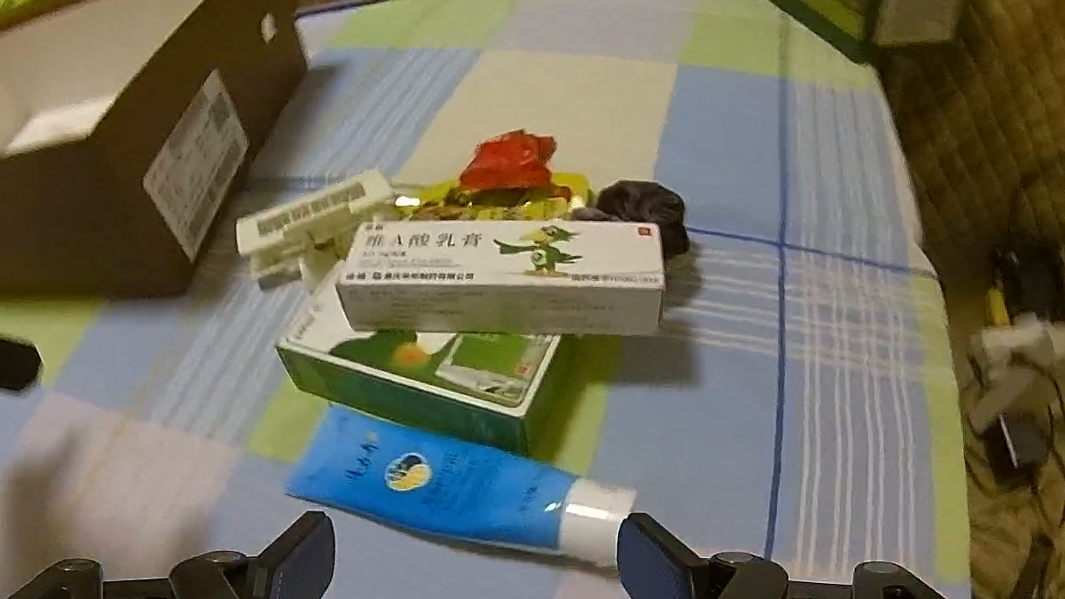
<question>If the picture were reflected across its vertical centre line, is the dark scrunchie at x=634, y=200 then to the right or left of the blue plastic hand-cream tube at x=400, y=475?</question>
<answer>Left</answer>
<question>Would the claim 'the dark scrunchie at x=634, y=200 sits to the left of the blue plastic hand-cream tube at x=400, y=475 from the camera's view' be a mistake?</question>
<answer>Yes</answer>
